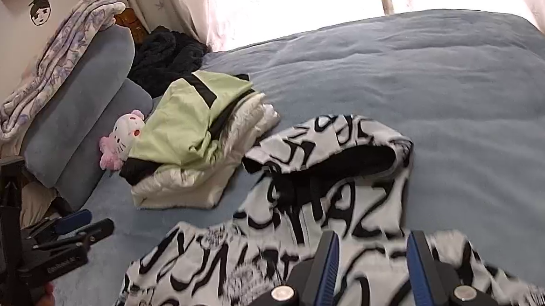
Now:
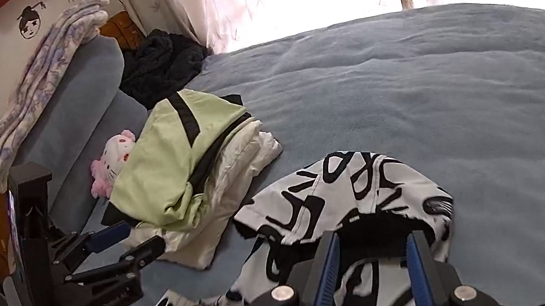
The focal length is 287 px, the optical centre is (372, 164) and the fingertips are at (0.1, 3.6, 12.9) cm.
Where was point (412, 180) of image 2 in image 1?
[382, 131]
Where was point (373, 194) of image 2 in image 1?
[353, 142]
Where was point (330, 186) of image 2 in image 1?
[319, 134]
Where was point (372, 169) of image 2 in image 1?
[352, 125]
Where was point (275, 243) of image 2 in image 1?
[276, 173]
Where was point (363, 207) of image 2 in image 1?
[344, 148]
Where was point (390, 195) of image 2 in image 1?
[365, 142]
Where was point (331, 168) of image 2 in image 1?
[320, 123]
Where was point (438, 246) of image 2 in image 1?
[399, 169]
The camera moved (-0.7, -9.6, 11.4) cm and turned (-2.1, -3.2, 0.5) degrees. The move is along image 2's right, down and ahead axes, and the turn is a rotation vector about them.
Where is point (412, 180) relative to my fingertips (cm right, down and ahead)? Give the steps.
Match in image 1: (382, 131)
Lens distortion: small
Corrected for the turn = (382, 131) rotated by (2.1, 3.2, -0.5) degrees = (398, 120)
Parallax in y = 120 - 180 = -60 px
Pixels from centre = 120 - 164 = -44 px
Depth = (focal length × move down - pixels from centre × move ahead) / parallax = (287 × (-9.6) - (-44) × 11.4) / (-60) = (-2755.2 - (-501.6)) / (-60) = -2253.6 / (-60) = 37.6 cm
Right of the camera = (x - centre x) × depth / focal length = (412 - 372) × 37.6 / 287 = 5.2 cm
Down from the camera = (y - centre y) × depth / focal length = (180 - 164) × 37.6 / 287 = 2.1 cm
From the fingertips = (right, down, depth) - fingertips = (5.2, 2.1, 37.6) - (0.1, 3.6, 12.9) = (5.1, -1.5, 24.7) cm
Is that point where the fingertips would close? no
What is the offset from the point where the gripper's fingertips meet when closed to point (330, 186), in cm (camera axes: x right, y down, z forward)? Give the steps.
Match in image 1: (319, 134)
Lens distortion: small
Corrected for the turn = (319, 134) rotated by (2.1, 3.2, -0.5) degrees = (335, 124)
Parallax in y = 124 - 186 = -62 px
Pixels from centre = 124 - 164 = -40 px
Depth = (focal length × move down - pixels from centre × move ahead) / parallax = (287 × (-9.6) - (-40) × 11.4) / (-62) = (-2755.2 - (-456)) / (-62) = -2299.2 / (-62) = 37.1 cm
Right of the camera = (x - centre x) × depth / focal length = (330 - 372) × 37.1 / 287 = -5.4 cm
Down from the camera = (y - centre y) × depth / focal length = (186 - 164) × 37.1 / 287 = 2.8 cm
From the fingertips = (right, down, depth) - fingertips = (-5.4, 2.8, 37.1) - (0.1, 3.6, 12.9) = (-5.5, -0.8, 24.2) cm
Is that point where the fingertips would close? no
